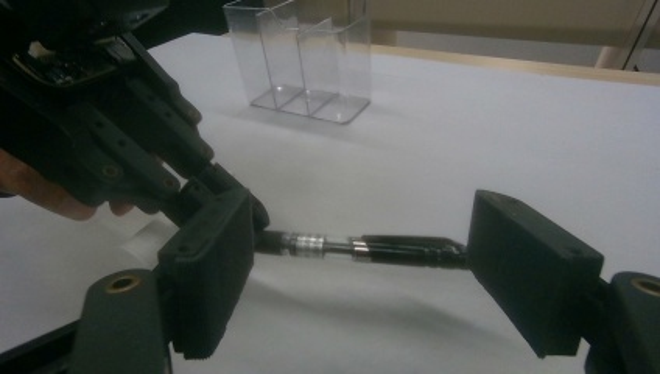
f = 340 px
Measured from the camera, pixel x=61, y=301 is 196 millimeters away.
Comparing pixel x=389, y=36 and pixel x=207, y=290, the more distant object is pixel x=389, y=36.
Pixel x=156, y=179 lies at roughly 136 millimeters from the camera.
